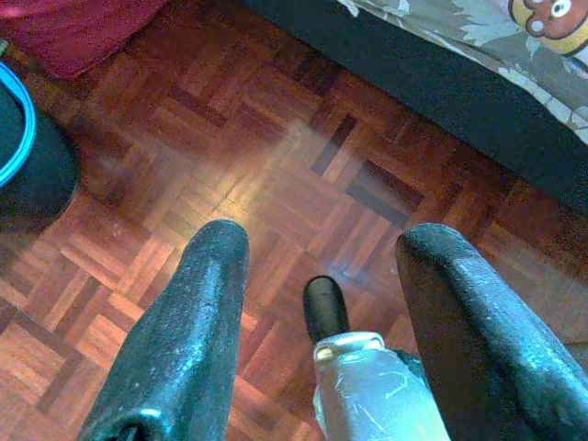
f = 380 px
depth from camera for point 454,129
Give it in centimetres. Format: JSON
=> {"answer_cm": 67.3}
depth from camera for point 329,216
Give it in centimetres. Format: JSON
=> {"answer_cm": 69.7}
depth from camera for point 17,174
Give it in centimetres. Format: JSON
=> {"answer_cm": 51.6}
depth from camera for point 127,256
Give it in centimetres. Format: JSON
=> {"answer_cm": 69.7}
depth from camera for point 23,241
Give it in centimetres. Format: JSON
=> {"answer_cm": 70.5}
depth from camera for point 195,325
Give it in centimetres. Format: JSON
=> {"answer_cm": 5.9}
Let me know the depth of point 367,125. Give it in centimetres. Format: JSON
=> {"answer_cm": 71.1}
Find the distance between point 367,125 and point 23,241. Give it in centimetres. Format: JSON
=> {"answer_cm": 69.5}
